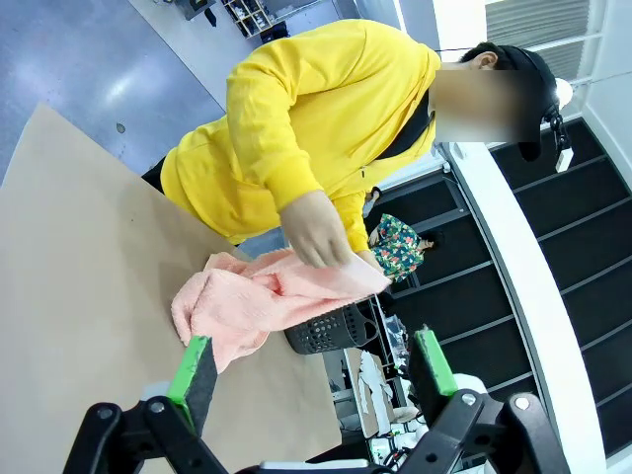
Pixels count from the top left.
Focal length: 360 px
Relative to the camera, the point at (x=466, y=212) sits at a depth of 16ft.
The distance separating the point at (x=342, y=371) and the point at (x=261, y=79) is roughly 6ft.
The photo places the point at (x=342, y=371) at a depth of 7ft.
